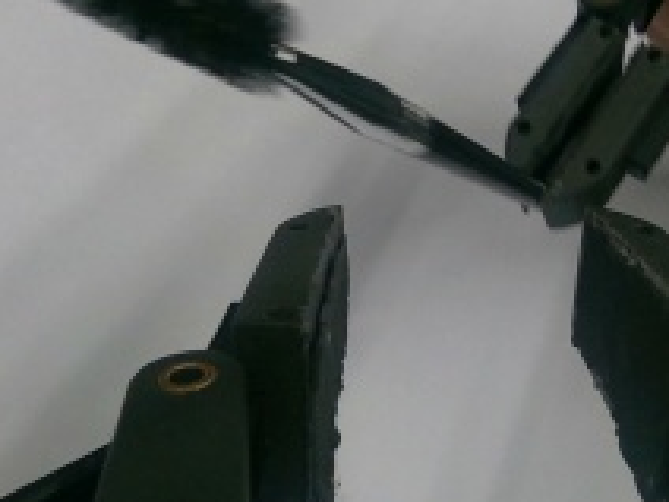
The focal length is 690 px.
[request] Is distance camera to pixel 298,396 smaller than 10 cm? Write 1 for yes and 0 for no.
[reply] 1
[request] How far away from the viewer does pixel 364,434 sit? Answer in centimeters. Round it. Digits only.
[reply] 22
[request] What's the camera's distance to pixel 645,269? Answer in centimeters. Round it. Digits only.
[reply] 8
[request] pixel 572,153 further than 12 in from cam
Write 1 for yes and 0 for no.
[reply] 0
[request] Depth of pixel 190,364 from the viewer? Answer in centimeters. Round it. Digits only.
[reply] 7
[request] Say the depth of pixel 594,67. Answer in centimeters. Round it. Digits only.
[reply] 14
